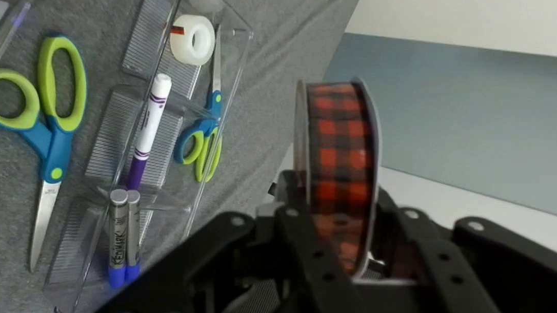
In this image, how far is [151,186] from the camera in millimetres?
423

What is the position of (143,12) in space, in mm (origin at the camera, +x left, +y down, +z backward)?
(130, -140, -359)

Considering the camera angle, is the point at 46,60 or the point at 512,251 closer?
the point at 512,251

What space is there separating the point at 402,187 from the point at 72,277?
147.1 centimetres

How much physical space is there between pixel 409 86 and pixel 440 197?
0.522m

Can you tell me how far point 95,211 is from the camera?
36.6 cm

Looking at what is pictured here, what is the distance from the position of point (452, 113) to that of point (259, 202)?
1228mm

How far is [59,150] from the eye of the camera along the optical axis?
1.012 ft

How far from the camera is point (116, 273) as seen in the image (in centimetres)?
34.0

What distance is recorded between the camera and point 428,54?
5.652 ft

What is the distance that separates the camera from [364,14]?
888mm

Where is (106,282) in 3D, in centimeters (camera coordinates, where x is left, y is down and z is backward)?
(18.5, 13.5, -39.8)

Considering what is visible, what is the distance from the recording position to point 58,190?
32.1 cm

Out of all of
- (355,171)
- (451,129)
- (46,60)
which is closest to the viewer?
(355,171)

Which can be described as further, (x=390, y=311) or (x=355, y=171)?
(x=355, y=171)

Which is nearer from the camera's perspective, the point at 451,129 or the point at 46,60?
the point at 46,60

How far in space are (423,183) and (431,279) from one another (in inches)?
63.46

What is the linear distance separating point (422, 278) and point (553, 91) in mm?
1683

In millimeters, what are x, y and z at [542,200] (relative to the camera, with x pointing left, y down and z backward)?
(-939, 155, -1378)

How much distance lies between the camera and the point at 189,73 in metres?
0.420

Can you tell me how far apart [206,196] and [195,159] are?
78 millimetres

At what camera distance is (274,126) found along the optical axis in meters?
0.649

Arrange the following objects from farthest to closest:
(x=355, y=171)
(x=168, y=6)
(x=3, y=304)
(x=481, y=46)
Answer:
1. (x=481, y=46)
2. (x=168, y=6)
3. (x=3, y=304)
4. (x=355, y=171)
